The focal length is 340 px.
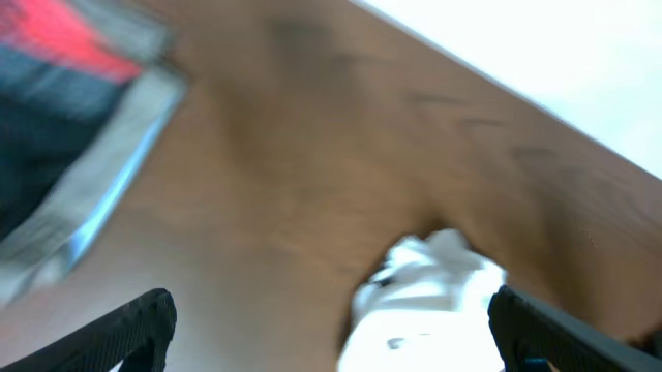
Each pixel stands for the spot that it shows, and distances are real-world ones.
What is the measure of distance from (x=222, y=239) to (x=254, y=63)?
0.203 metres

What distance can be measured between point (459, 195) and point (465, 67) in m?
0.204

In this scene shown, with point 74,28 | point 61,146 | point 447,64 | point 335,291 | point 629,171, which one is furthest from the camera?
point 629,171

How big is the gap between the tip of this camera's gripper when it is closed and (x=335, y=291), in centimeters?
30.9

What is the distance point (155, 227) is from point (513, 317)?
0.329 meters

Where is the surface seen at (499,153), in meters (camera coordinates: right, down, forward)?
(0.258, -0.052, 0.524)

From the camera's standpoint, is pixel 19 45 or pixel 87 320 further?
pixel 87 320

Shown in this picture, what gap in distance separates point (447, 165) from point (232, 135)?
0.297 meters

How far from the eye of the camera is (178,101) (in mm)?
350

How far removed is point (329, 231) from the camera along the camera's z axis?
398 millimetres

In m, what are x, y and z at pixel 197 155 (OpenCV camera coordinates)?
(-0.144, -0.033, 0.352)

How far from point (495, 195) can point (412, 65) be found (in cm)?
23.2

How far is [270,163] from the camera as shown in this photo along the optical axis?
381 millimetres

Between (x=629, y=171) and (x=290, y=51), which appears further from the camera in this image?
(x=629, y=171)

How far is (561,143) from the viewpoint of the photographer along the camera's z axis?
58.5 cm

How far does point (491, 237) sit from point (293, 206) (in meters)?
0.305

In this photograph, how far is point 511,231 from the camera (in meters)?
0.511

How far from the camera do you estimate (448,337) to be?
42.0 centimetres

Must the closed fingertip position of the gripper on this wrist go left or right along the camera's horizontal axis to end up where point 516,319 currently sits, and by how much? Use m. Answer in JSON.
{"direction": "right", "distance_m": 0.047}

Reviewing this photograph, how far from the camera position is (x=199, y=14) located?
0.371 metres

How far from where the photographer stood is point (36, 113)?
0.247 m

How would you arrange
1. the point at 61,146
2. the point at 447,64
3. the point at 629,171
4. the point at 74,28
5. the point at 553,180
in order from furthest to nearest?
1. the point at 629,171
2. the point at 553,180
3. the point at 447,64
4. the point at 74,28
5. the point at 61,146

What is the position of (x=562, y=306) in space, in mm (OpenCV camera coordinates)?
(365, 192, 532)

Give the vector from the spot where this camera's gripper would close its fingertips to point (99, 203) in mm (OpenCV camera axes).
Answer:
(-201, -20, 192)

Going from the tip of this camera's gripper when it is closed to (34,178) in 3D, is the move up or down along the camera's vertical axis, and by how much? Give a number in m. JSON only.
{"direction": "up", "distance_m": 0.040}

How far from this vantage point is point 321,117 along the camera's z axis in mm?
413

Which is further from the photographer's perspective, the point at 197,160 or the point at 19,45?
the point at 197,160
